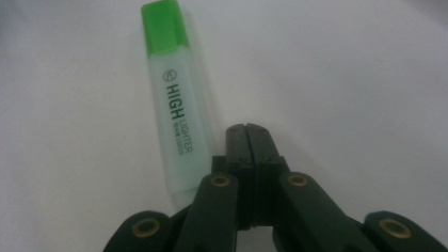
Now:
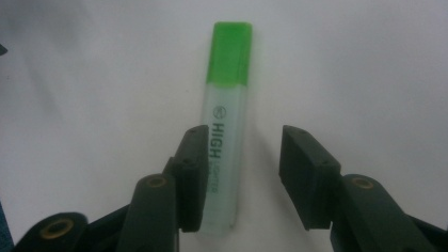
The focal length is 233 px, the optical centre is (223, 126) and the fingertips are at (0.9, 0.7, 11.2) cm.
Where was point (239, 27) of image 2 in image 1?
[166, 2]
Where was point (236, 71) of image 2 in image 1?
[174, 37]
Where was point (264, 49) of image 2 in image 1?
[196, 28]
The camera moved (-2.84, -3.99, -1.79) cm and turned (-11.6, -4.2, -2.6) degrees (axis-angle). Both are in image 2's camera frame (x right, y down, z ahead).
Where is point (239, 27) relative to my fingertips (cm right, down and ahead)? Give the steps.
Match in image 1: (166, 2)
Lens distortion: small
With the camera's turn undone = (166, 2) rotated by (11.6, 4.2, 2.6) degrees = (184, -67)
Shift in y = -67 − 27 = -94 px
Pixels from centre = -67 − 126 = -193 px
Depth = (focal length × move down − pixels from centre × move ahead) / shift = (233 × (-3.99) − (-193) × (-1.79)) / (-94) = (-929.67 − 345.47) / (-94) = -1275.14 / (-94) = 13.6 cm
Right of the camera = (x − centre x) × depth / focal length = (239 − 223) × 13.6 / 233 = 0.9 cm
Down from the camera = (y − centre y) × depth / focal length = (27 − 126) × 13.6 / 233 = -5.8 cm
From the fingertips = (right, down, depth) − fingertips = (0.9, -5.8, 13.6) − (0.9, 0.7, 11.2) = (0.0, -6.5, 2.4) cm
Between the fingers? no
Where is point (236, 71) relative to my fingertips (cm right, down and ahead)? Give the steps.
Match in image 1: (174, 37)
Lens distortion: small
With the camera's turn undone = (174, 37) rotated by (11.6, 4.2, 2.6) degrees = (193, -23)
Shift in y = -23 − 71 = -94 px
Pixels from centre = -23 − 126 = -149 px
Depth = (focal length × move down − pixels from centre × move ahead) / shift = (233 × (-3.99) − (-149) × (-1.79)) / (-94) = (-929.67 − 266.71) / (-94) = -1196.38 / (-94) = 12.7 cm
Right of the camera = (x − centre x) × depth / focal length = (236 − 223) × 12.7 / 233 = 0.7 cm
Down from the camera = (y − centre y) × depth / focal length = (71 − 126) × 12.7 / 233 = -3.0 cm
From the fingertips = (right, down, depth) − fingertips = (0.7, -3.0, 12.7) − (0.9, 0.7, 11.2) = (-0.2, -3.7, 1.5) cm
Between the fingers? no
